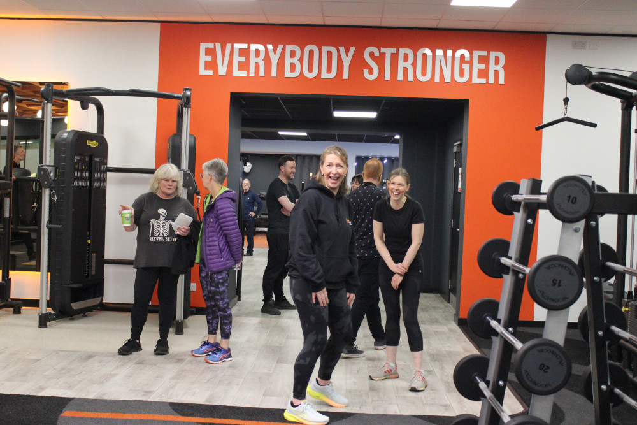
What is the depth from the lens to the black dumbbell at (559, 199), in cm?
170.8
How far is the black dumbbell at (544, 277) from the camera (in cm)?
167.3
